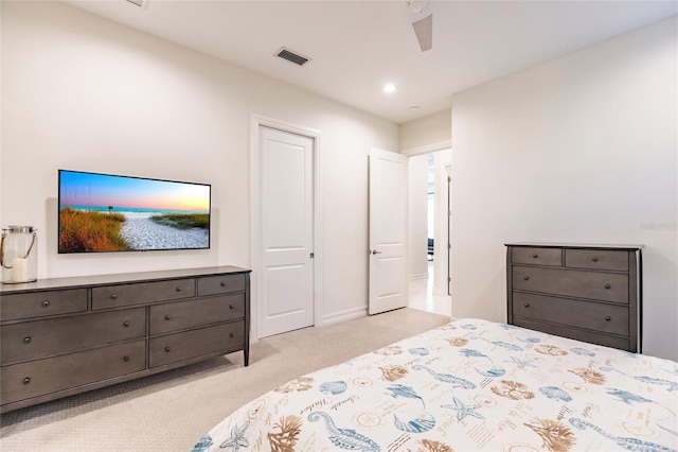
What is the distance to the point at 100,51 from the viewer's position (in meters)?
2.53

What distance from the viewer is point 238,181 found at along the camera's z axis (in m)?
3.29

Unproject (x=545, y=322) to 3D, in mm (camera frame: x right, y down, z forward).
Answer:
(1754, 816, 2715)

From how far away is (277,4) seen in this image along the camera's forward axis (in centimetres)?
239

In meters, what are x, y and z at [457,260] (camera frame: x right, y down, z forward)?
(1.46, 0.43, 3.96)

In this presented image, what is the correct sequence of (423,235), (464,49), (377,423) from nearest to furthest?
(377,423) < (464,49) < (423,235)

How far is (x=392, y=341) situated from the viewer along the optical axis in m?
3.45

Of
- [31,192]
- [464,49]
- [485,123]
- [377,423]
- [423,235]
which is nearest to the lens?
[377,423]

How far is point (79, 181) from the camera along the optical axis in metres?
2.39

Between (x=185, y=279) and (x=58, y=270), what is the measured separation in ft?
2.89

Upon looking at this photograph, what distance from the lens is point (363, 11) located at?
2451 mm

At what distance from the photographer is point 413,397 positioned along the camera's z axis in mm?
1121

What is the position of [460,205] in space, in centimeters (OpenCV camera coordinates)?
(150, -25, 394)

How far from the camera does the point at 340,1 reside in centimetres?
236

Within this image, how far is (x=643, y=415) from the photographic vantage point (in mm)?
1013

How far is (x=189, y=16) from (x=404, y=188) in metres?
3.42

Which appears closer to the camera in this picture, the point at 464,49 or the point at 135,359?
the point at 135,359

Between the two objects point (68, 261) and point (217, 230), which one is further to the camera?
point (217, 230)

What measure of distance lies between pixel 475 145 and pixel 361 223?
1.73 metres

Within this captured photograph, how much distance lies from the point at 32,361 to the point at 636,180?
15.0 feet

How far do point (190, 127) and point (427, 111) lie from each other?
3.14 m

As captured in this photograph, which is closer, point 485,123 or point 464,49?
point 464,49

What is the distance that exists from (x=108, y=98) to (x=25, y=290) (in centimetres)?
156
